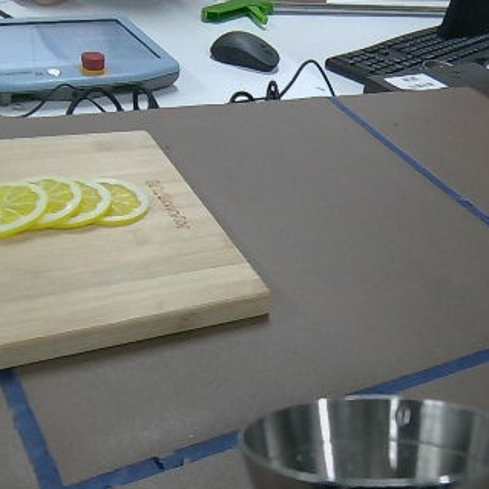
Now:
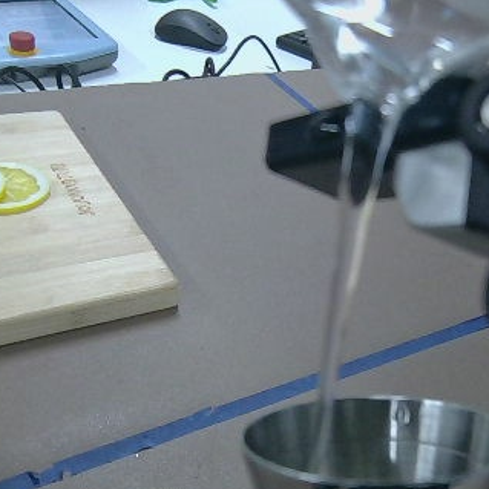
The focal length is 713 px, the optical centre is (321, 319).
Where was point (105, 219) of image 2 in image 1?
[199, 233]
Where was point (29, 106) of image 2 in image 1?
[119, 126]
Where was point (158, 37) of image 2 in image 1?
[214, 58]
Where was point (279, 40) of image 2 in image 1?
[329, 63]
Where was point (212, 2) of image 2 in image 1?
[262, 24]
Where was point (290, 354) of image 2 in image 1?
[372, 361]
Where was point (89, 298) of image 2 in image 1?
[194, 304]
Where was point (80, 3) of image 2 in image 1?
[141, 24]
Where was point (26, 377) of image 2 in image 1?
[142, 374]
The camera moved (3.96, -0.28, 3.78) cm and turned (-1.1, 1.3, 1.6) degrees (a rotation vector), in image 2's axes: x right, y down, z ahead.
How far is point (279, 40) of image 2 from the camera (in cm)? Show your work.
Match in image 1: (329, 63)
Lens distortion: small
With the camera's turn undone = (329, 63) rotated by (1.1, -1.3, -1.6) degrees = (305, 48)
Shift in x = 305 - 279 = 26 px
Pixels from centre = 305 - 321 = -16 px
Depth = (focal length * move right - pixels from centre * move ahead) / shift = (713 * 3.96 - (-16) * 3.78) / 26 = (2823.48 - (-60.48)) / 26 = 2883.96 / 26 = 110.9 cm
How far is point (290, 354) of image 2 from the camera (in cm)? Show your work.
Match in image 1: (372, 361)
Lens distortion: small
With the camera's turn undone = (372, 361) rotated by (1.1, -1.3, -1.6) degrees = (357, 346)
Shift in x = 357 - 290 = 67 px
Pixels from centre = 357 - 321 = 36 px
Depth = (focal length * move right - pixels from centre * move ahead) / shift = (713 * 3.96 - 36 * 3.78) / 67 = (2823.48 - 136.08) / 67 = 2687.4 / 67 = 40.1 cm
